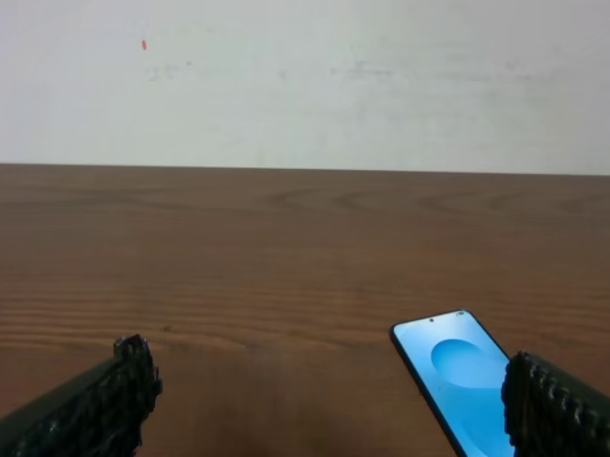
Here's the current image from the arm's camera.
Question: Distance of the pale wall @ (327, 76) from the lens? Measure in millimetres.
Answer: 562 millimetres

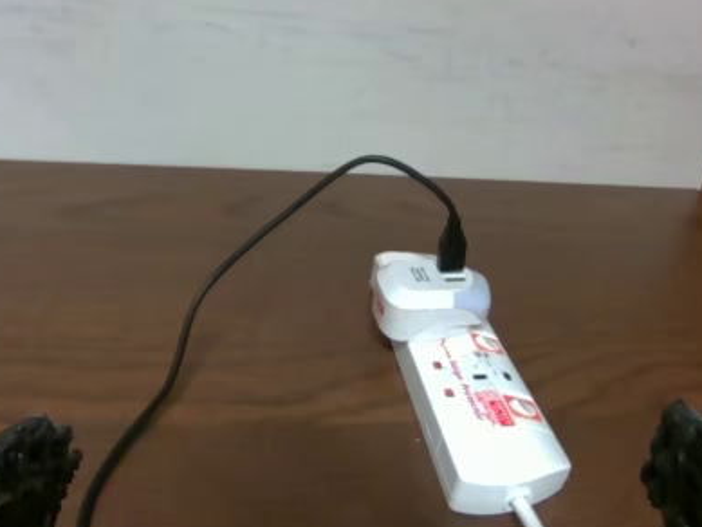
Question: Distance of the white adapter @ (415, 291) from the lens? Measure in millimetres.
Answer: 348 millimetres

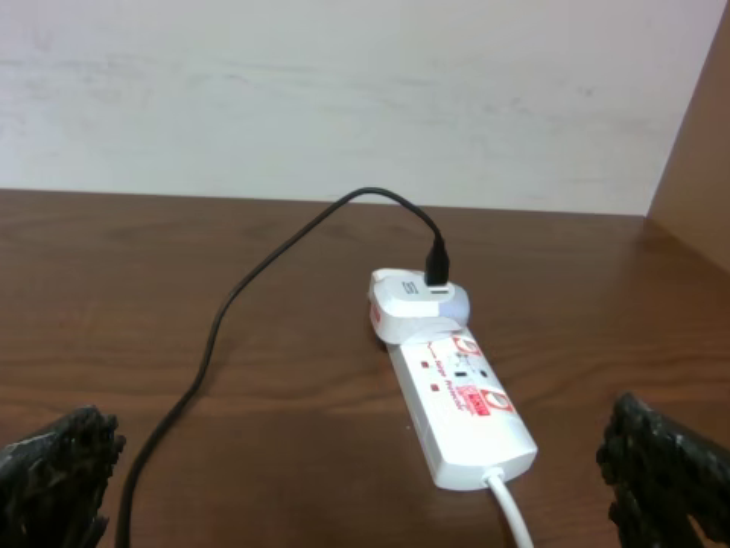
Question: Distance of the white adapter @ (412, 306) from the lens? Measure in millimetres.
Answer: 348 millimetres

